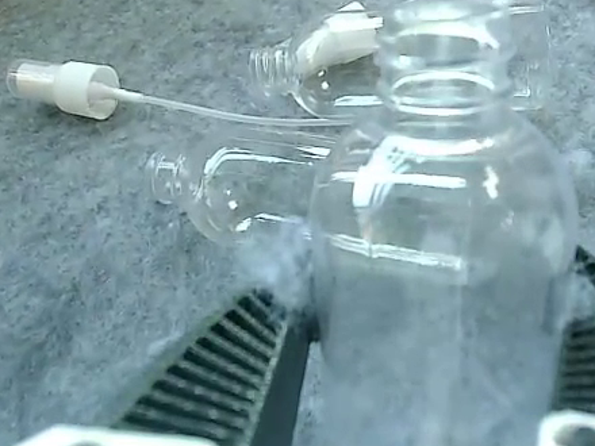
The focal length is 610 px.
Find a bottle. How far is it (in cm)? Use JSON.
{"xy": [245, 181], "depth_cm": 23.0}
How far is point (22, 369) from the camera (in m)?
0.194
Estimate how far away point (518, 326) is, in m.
0.106
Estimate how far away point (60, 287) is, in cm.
21.2
